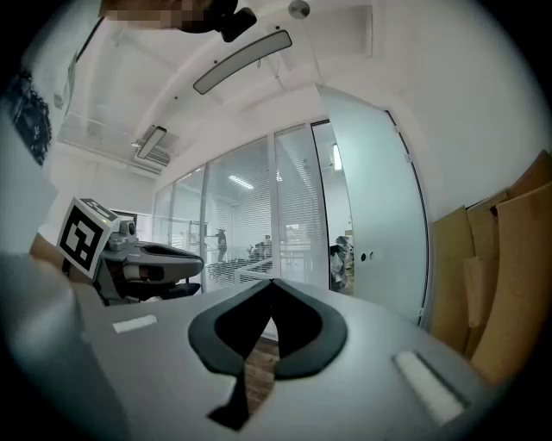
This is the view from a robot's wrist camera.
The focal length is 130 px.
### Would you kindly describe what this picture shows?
A wide-angle view from a gripper device shows a room with a glass partition, an open frosted door, ceiling lights, brown cardboard and a marker cube on a similar device.

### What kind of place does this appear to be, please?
An indoor office or workspace

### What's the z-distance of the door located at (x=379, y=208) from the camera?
0.52 meters.

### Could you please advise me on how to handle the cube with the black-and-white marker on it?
Hold it gently by its edges so the printed marker doesn't get scratched or smudged.

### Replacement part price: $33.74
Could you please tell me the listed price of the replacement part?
$33.74

